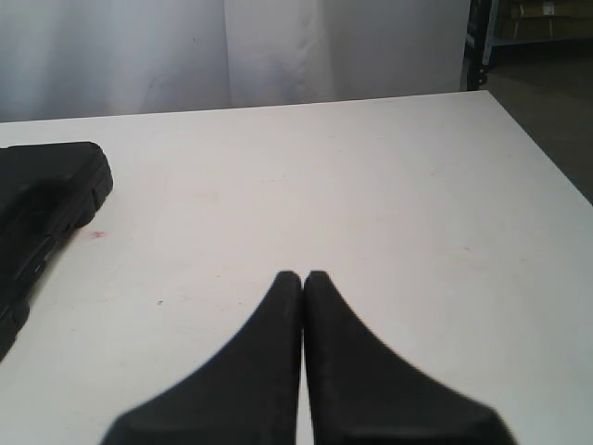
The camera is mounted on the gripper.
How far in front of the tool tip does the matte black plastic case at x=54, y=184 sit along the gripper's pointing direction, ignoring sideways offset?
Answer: Around 0.314 m forward.
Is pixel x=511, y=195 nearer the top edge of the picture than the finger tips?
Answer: Yes.
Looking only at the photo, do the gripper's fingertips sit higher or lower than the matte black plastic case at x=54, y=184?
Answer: In the photo, the gripper's fingertips appear lower than the matte black plastic case at x=54, y=184.
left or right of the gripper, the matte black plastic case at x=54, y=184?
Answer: Left, judging by the image.
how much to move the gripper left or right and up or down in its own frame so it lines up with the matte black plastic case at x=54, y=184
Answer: Go 0.225 m left and 0.061 m down.
